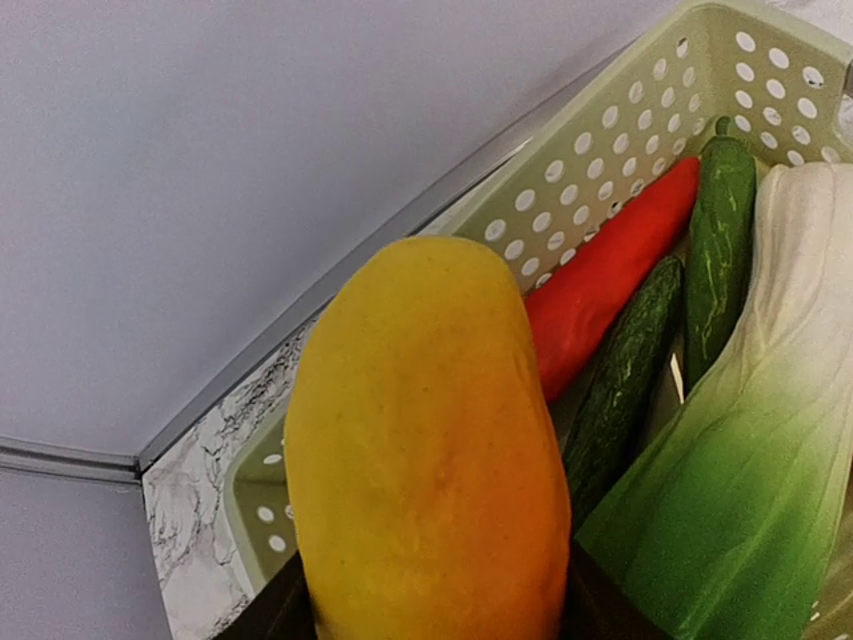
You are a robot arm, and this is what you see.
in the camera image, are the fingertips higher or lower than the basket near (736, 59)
Lower
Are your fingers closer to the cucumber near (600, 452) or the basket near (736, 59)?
The cucumber
